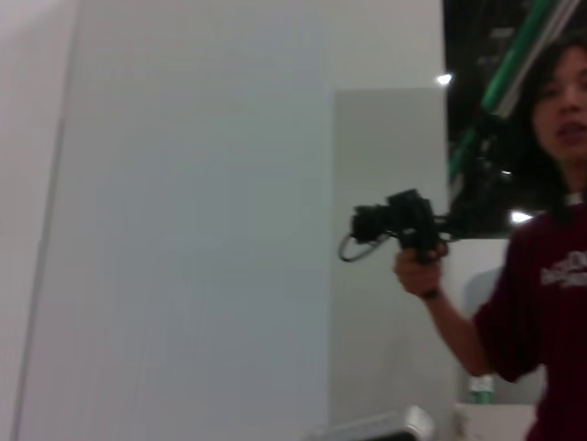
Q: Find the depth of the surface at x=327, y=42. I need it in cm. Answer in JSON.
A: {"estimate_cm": 92.6}
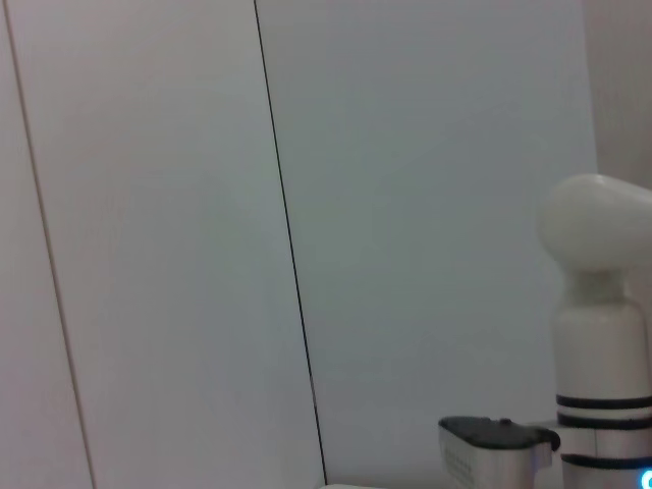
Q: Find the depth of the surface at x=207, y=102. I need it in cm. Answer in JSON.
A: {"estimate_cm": 69.6}
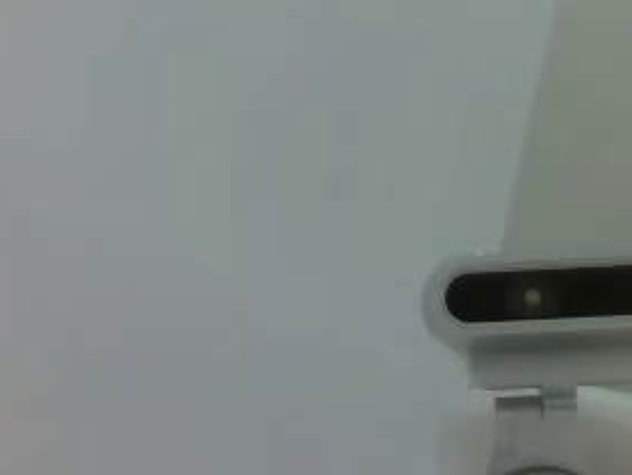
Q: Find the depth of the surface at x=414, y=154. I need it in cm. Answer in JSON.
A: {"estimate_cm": 91.0}
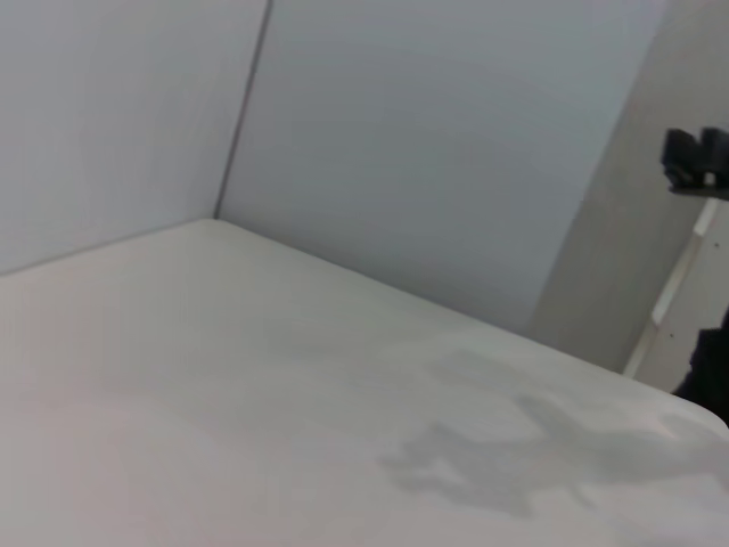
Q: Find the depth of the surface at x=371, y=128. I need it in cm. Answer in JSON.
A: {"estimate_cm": 81.0}
